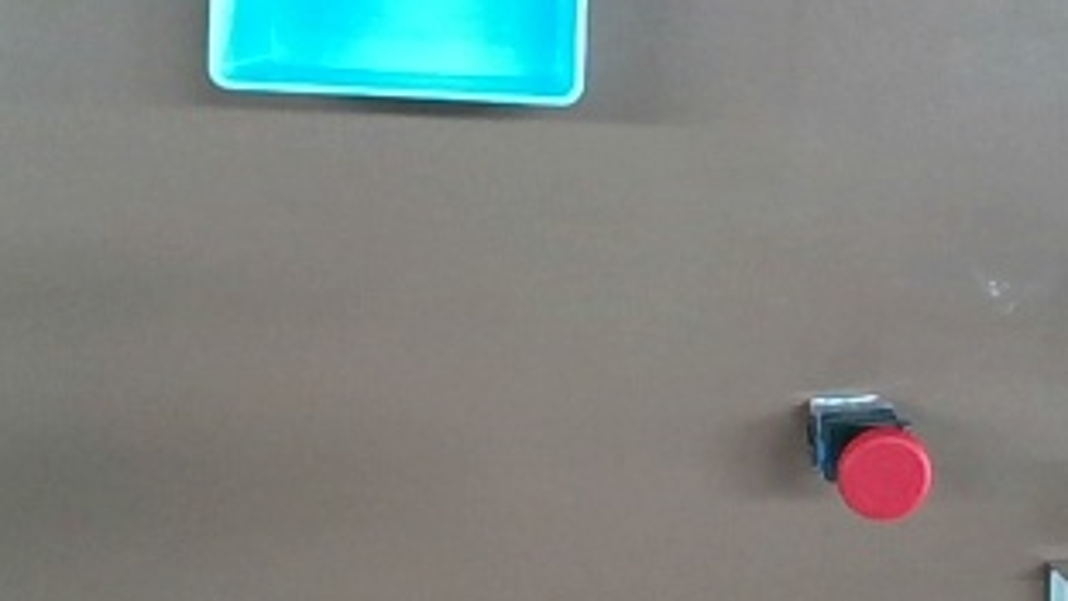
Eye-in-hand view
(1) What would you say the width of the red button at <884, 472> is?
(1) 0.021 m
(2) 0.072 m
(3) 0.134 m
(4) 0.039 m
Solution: 4
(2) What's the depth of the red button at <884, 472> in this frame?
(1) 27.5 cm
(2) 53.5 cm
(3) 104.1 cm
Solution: 2
